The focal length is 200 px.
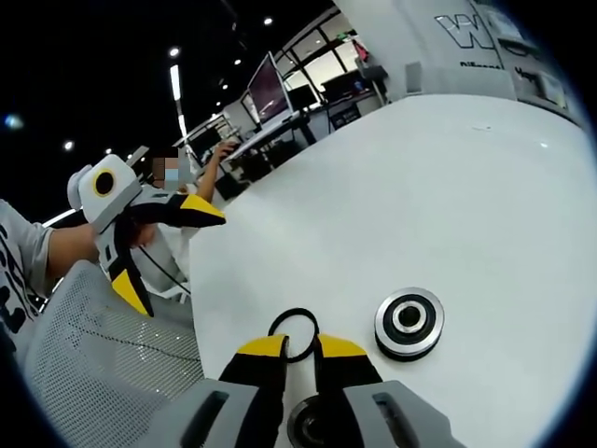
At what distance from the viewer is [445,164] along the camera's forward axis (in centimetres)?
19.4

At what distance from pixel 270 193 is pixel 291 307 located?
0.932ft

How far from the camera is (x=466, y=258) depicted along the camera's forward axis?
110 millimetres

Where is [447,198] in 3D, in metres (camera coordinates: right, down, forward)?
(0.148, -0.040, 0.158)

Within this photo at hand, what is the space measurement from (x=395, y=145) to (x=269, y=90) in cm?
50.6

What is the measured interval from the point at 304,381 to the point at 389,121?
1.822 feet

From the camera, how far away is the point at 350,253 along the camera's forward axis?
0.176 meters

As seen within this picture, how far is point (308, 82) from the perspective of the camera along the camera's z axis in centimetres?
288.4

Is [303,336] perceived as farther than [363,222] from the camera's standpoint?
No

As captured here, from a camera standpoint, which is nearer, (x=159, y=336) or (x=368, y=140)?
(x=159, y=336)

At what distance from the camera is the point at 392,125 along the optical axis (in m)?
0.388

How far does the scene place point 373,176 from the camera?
25.3 cm

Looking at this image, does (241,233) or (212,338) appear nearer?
(212,338)

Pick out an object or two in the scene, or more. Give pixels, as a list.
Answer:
- bare metal wheel (312, 422)
- loose black rubber ring (294, 312)

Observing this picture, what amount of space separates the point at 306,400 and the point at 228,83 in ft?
15.027

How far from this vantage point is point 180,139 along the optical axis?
362.0 cm

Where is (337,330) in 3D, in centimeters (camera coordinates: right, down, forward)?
(2.6, 6.6, 12.8)

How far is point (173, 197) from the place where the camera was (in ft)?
0.550
